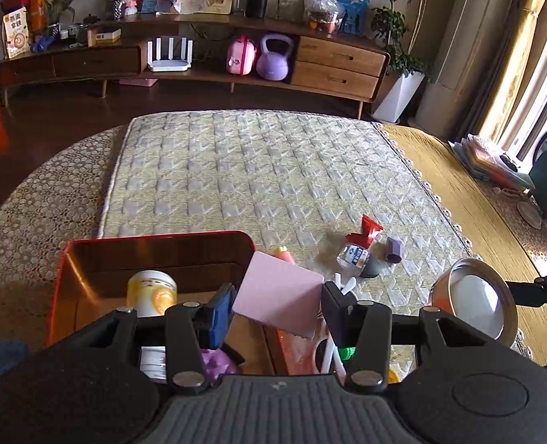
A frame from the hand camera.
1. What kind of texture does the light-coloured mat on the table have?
A quilted, repeating pattern
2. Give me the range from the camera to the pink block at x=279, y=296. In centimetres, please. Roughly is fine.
14 centimeters
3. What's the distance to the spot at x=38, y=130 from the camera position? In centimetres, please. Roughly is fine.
120 centimeters
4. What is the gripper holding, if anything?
A pale pink block
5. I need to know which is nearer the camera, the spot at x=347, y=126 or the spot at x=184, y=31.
the spot at x=347, y=126
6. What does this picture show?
A black two-fingered gripper holds a pink block over a table with a dark brown tray, a patterned mat and assorted small items, with a wooden cabinet in the background.
